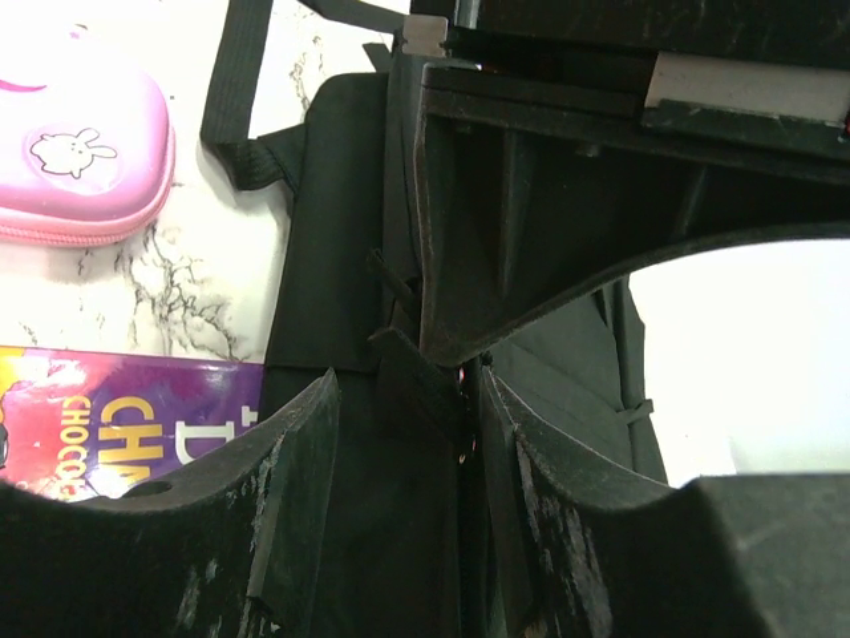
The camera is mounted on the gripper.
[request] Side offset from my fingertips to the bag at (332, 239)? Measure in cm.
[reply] 4 cm to the left.
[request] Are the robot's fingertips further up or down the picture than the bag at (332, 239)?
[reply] Down.
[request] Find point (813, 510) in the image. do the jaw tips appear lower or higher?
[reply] Higher.
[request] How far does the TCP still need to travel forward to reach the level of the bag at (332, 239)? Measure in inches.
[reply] 5 in.
